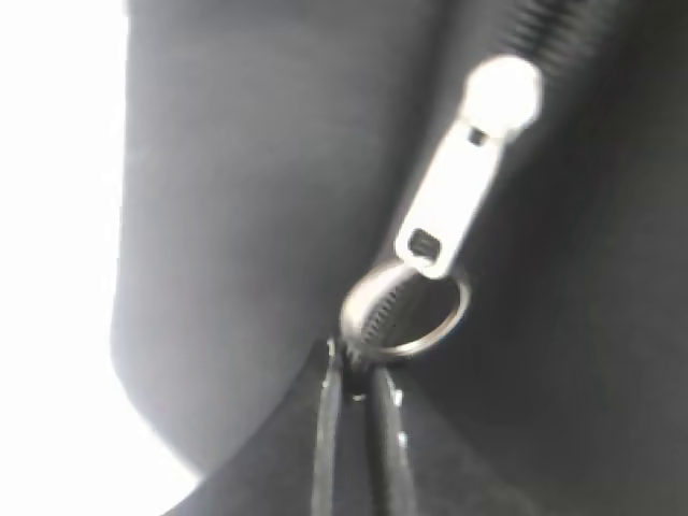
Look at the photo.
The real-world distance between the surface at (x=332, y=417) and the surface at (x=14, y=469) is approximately 4.2 inches.
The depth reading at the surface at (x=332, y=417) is 3.4 inches.
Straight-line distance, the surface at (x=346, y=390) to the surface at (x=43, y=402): 4.0 inches.
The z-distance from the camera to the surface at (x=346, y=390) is 4.4 inches.
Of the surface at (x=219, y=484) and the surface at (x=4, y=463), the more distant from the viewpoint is the surface at (x=4, y=463).
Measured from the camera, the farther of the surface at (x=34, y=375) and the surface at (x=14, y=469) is the surface at (x=34, y=375).
